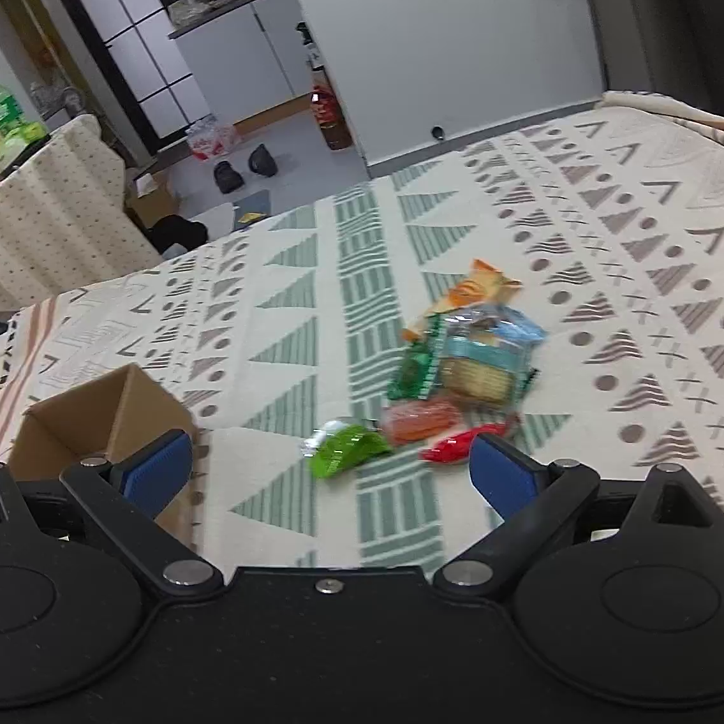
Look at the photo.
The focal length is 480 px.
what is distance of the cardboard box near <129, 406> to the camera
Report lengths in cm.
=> About 32.0 centimetres.
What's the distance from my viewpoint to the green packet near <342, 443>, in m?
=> Roughly 0.320 metres from the viewpoint.
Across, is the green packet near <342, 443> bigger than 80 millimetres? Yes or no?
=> No
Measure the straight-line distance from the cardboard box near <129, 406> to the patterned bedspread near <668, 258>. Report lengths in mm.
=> Roughly 453 millimetres in a straight line.
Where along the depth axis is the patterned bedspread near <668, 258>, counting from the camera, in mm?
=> Close to 334 millimetres.
